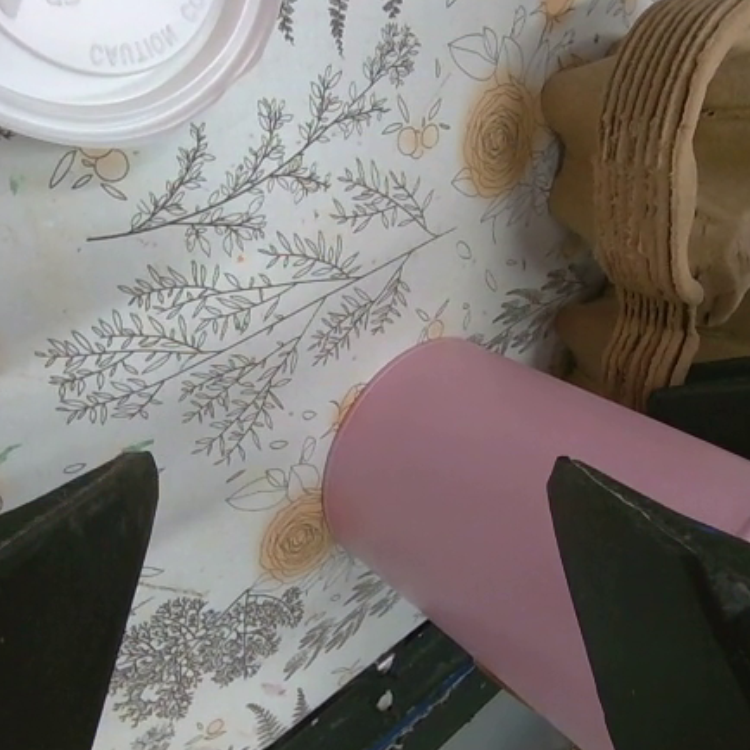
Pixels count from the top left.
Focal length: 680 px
Could the gripper sweep through the whole left half of the photo and hit the brown pulp cup carrier? no
Which of right or left would make the claim 'the round white lid isn't on the gripper's ___' a lie, judging by the camera view? left
To crop this photo so the round white lid stays in but the brown pulp cup carrier is cut off, which side should I trim from, left or right? right
